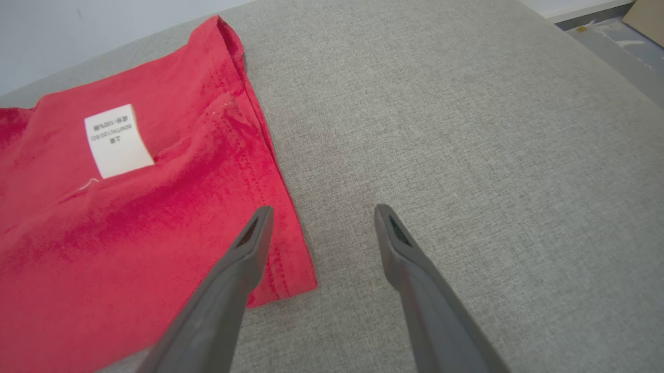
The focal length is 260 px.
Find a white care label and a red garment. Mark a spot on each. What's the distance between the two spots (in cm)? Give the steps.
White care label: pixel (121, 154), depth ~ 13.0 cm
Red garment: pixel (114, 242), depth ~ 14.0 cm
Difference in the image plane ~ 4.9 cm
Depth difference = 14.0 - 13.0 = 1.0 cm
Total distance = sqrt(difference in the image plane**2 + depth difference**2) = sqrt(4.9**2 + 1.0**2) = 5.0 cm
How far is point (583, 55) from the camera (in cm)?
18.7
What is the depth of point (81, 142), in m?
0.176
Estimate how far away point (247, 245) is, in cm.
8.9
